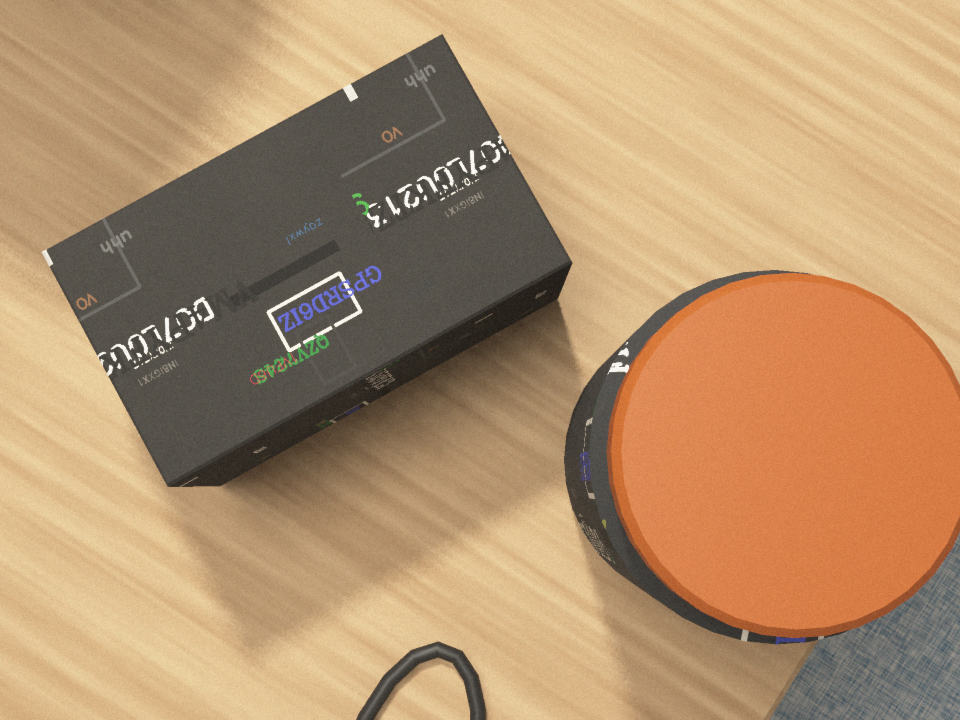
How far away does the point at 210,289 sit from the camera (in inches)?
13.97

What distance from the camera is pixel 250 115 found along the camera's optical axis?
0.432m

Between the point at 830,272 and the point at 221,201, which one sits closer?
the point at 221,201

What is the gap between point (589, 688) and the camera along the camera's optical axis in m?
0.417

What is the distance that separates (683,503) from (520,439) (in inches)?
5.16

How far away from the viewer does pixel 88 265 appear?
14.00 inches

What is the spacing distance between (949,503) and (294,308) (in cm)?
16.1

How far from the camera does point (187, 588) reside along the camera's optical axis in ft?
1.379

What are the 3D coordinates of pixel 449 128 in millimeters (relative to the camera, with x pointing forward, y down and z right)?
(358, -58, -8)

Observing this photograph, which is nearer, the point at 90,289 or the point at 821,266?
the point at 90,289

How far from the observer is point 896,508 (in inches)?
11.66

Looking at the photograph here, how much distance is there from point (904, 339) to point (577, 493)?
0.106 meters

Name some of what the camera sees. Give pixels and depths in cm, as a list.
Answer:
- box (311, 269): 35.5 cm

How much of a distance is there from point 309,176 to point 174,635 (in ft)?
0.490

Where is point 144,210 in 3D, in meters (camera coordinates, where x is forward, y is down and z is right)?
(0.357, -0.038, -0.084)

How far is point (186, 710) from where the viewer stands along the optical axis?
41.7 cm

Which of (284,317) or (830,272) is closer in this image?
(284,317)

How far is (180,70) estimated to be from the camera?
434 mm
